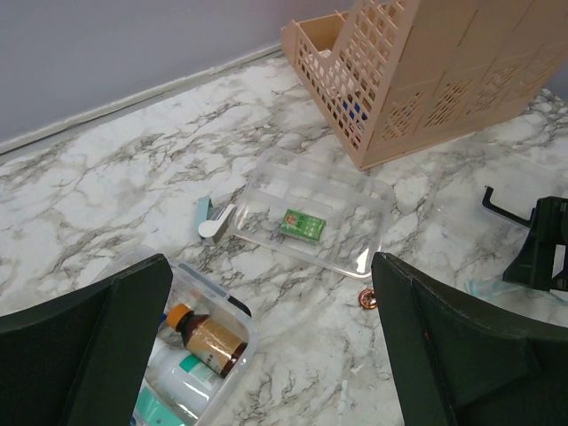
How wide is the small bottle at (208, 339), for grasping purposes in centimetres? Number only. 4.1
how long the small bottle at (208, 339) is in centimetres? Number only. 9.7
